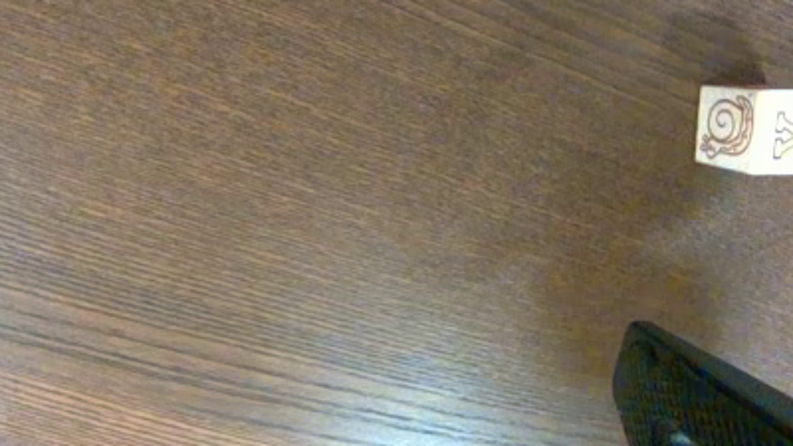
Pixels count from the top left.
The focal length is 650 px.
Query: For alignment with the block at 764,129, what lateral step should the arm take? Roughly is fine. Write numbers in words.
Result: right: sixteen centimetres
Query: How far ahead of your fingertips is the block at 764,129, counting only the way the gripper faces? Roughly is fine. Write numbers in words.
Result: thirteen centimetres
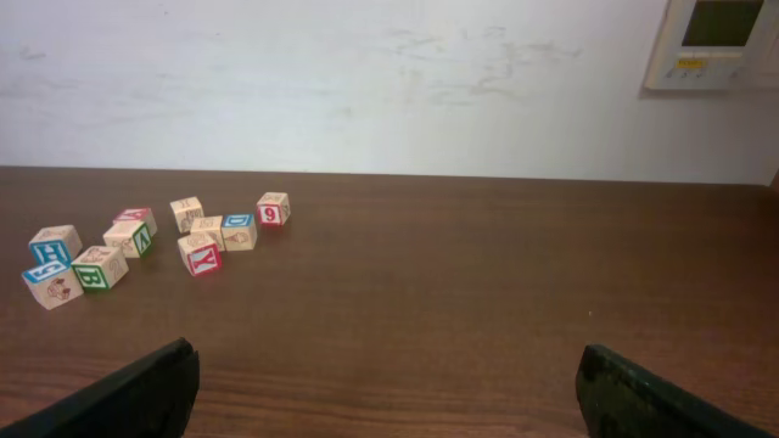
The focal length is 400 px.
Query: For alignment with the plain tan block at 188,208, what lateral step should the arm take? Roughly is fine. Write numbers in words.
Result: left: twenty-three centimetres
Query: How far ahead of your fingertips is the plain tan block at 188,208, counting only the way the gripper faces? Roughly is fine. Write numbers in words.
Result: thirty-five centimetres
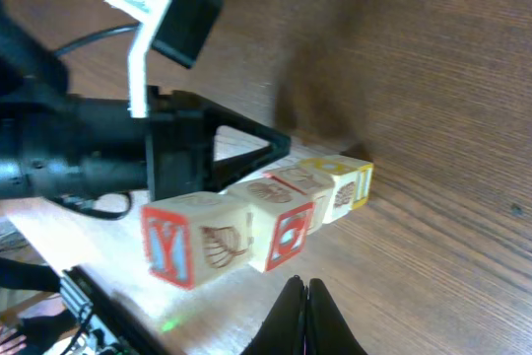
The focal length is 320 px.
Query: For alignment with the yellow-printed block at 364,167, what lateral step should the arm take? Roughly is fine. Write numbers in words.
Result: right: four centimetres
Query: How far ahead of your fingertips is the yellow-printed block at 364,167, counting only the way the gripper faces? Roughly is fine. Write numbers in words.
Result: thirteen centimetres
